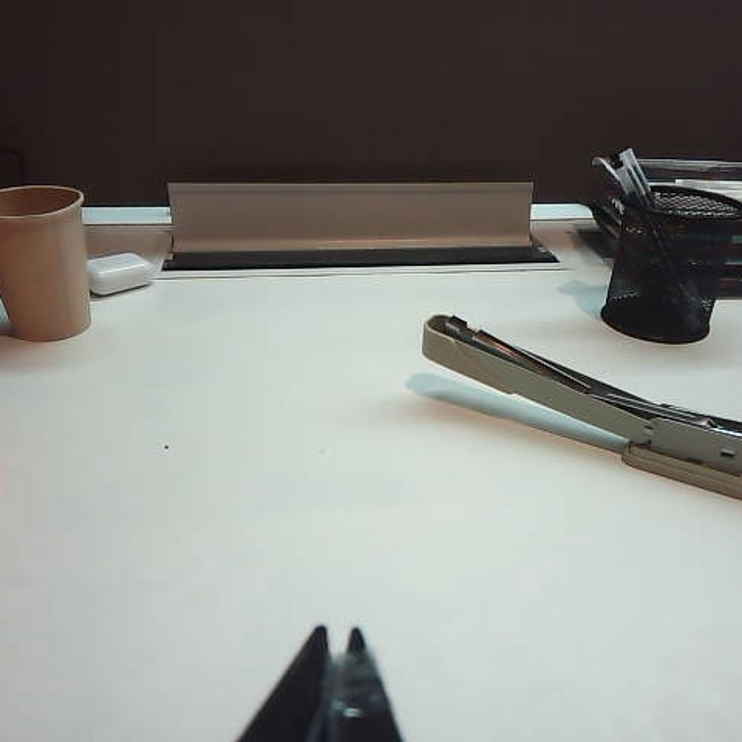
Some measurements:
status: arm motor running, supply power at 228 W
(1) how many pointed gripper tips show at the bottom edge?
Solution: there are two.
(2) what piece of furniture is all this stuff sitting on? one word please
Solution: desk
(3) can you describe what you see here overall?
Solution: an opened stapler lies on the right of a pale, mostly empty surface, with a black mesh pen holder behind it. a tan cup and a small white rounded object are on the left, and a raised flap stands along the back against a dark background. dark gripper tips poke in at the bottom.
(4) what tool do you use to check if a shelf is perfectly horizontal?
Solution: a spirit level
(5) Relative to where the hand is now, is the stapler at (670, 435) left or right? Return JSON.
Solution: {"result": "right"}
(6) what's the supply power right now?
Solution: 228 W
